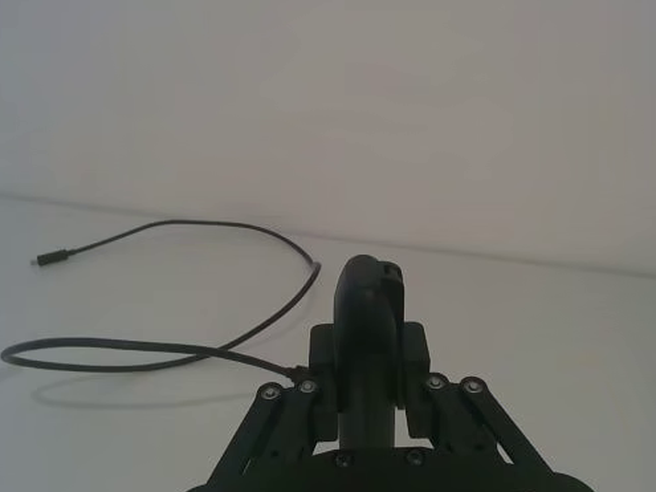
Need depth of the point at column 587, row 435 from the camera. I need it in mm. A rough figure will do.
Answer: 348 mm
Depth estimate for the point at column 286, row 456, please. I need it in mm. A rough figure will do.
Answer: 126 mm
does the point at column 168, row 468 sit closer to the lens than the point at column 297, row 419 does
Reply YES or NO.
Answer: NO
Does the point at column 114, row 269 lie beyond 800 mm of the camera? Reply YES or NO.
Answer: NO
